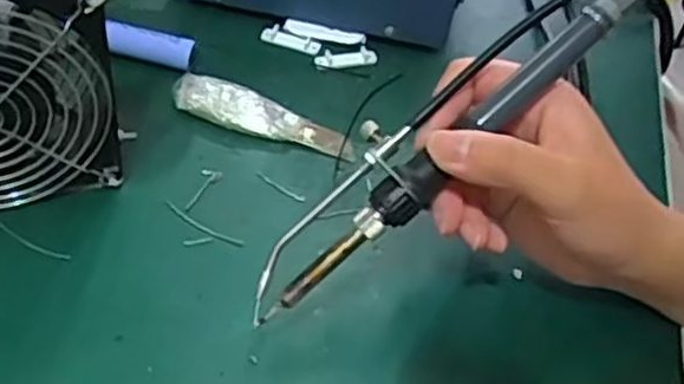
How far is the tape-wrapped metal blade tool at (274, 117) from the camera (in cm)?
45.6
